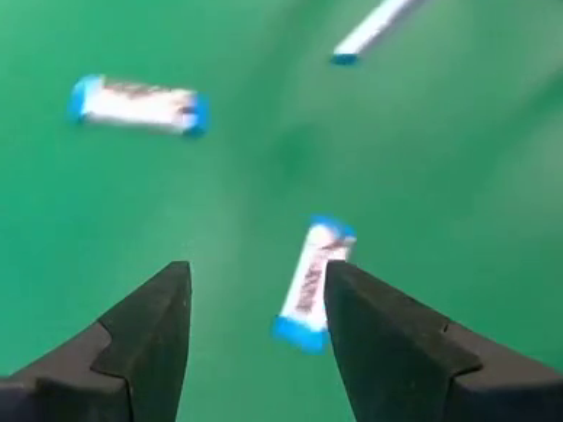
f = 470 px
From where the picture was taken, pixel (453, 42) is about 19in away.
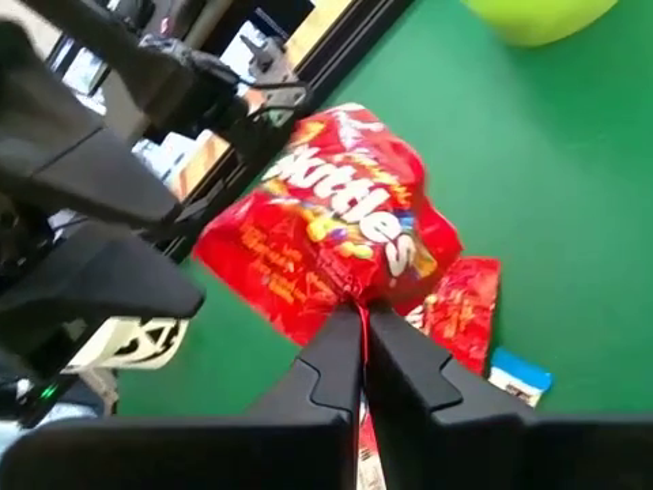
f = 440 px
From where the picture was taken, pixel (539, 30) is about 12in away.
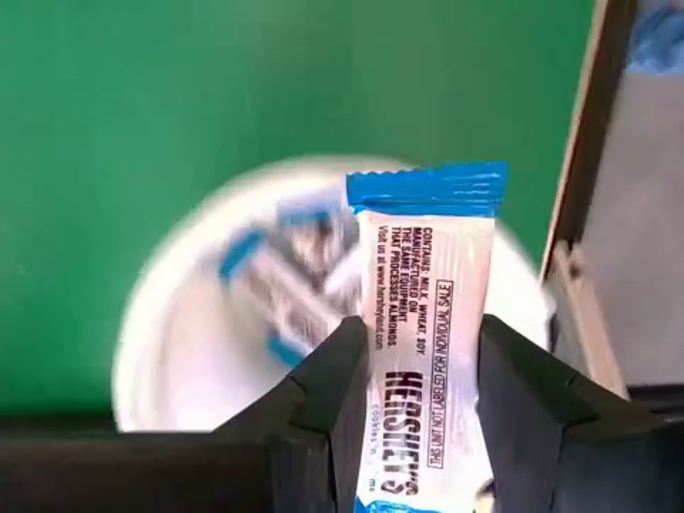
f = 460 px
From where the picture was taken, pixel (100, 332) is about 10in away.
